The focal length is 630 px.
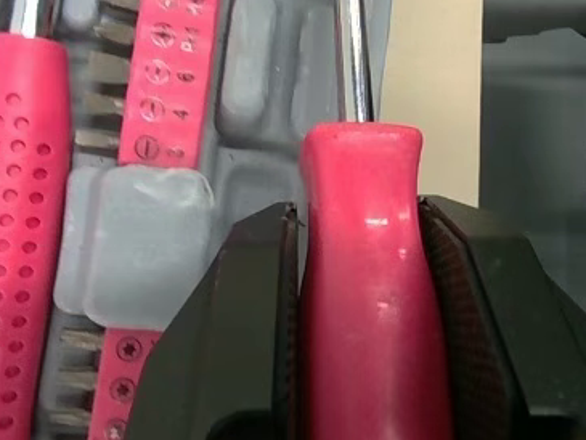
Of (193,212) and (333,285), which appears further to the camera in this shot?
(193,212)

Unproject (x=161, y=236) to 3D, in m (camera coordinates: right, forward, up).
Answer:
(-0.026, 0.127, -0.003)

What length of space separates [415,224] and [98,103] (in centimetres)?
7.5

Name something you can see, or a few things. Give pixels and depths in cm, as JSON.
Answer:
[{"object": "screwdriver", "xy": [371, 328], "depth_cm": 7.9}]

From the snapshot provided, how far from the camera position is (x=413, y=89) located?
0.506 ft

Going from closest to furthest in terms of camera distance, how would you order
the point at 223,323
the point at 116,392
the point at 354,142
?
the point at 223,323 → the point at 354,142 → the point at 116,392

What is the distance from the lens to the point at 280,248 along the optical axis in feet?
0.27

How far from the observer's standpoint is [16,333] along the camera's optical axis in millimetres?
125

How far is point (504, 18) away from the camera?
0.29 metres

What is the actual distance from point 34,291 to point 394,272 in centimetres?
7.7

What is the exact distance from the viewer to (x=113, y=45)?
13.3 cm

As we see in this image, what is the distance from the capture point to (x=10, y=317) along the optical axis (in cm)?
12.4

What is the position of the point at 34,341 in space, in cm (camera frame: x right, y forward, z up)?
(-5.0, 12.7, -2.3)

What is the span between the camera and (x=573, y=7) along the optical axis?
25.3cm

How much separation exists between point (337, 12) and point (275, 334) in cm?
6.7

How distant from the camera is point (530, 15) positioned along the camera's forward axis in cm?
27.5

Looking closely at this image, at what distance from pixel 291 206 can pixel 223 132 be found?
40mm

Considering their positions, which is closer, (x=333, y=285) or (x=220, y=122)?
(x=333, y=285)
